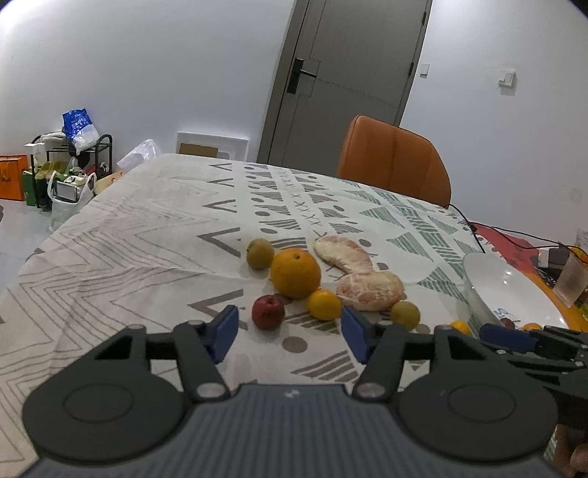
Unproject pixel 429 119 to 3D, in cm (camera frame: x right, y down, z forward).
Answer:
(81.5, -74.2, 134.2)

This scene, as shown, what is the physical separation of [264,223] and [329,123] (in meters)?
1.512

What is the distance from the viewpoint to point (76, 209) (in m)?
1.141

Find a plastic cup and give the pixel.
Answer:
(572, 281)

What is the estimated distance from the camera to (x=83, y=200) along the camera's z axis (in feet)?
3.818

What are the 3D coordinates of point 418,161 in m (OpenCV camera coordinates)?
(0.439, -0.289, 0.845)

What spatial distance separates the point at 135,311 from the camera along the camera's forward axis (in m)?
0.162

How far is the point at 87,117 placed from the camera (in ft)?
4.063

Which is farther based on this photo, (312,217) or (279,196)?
(279,196)

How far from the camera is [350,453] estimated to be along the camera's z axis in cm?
3.9

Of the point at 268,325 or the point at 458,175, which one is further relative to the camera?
the point at 458,175

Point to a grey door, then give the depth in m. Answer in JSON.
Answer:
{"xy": [349, 81], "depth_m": 1.461}

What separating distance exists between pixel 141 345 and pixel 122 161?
161.1 cm

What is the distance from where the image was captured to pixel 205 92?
1382mm

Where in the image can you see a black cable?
(513, 235)

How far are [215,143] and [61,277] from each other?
1538mm

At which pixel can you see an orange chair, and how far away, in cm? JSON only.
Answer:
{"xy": [393, 164], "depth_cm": 84.4}

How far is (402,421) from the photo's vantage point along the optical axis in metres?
0.047

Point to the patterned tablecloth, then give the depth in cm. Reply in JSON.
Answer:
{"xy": [153, 242], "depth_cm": 23.1}

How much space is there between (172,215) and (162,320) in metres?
0.147

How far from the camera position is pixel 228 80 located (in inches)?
53.77

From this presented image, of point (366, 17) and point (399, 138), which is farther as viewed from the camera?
point (366, 17)

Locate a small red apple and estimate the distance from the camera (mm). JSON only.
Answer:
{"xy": [268, 311], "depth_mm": 182}
